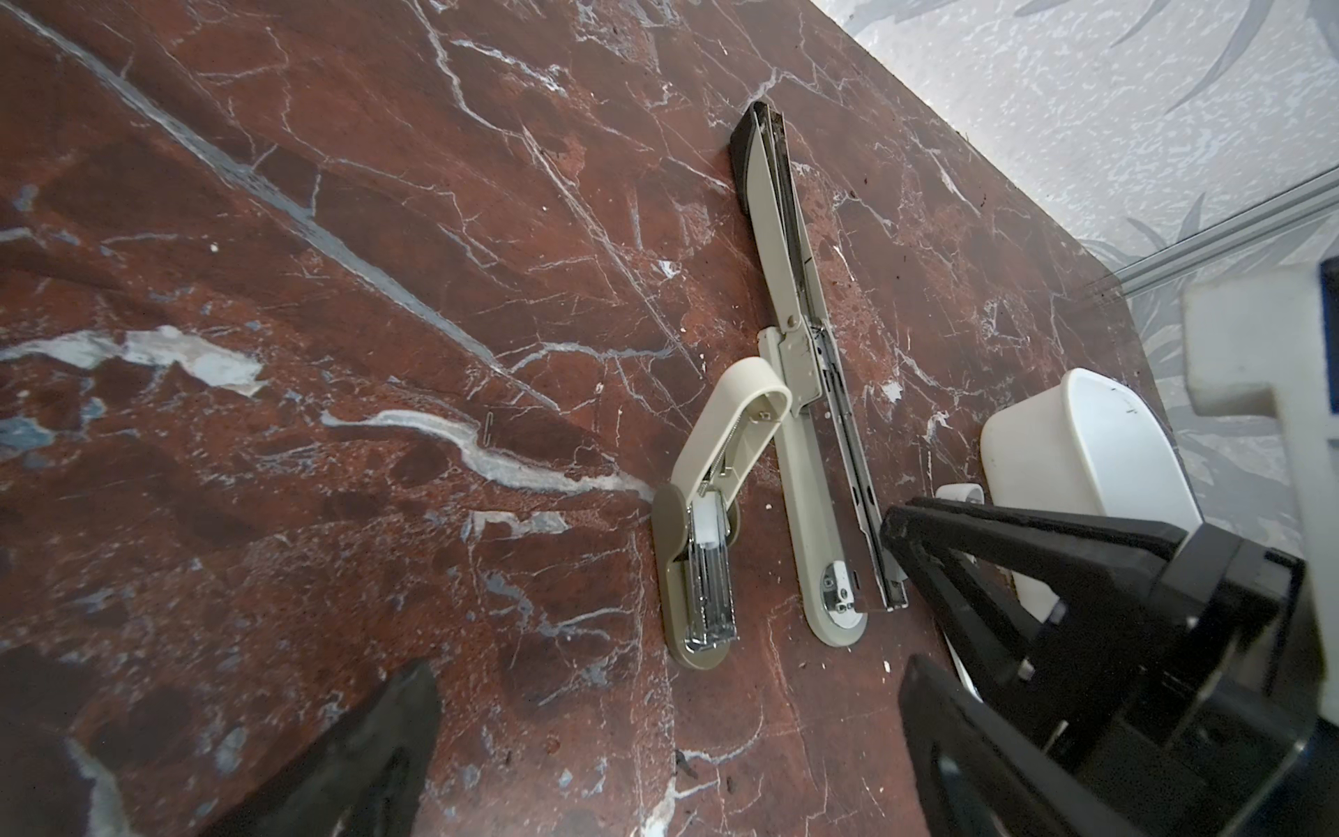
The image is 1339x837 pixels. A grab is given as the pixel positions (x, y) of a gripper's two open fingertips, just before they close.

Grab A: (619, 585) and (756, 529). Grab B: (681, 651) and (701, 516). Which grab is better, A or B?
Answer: A

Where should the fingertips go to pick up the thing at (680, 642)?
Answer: [[708, 364], [746, 557]]

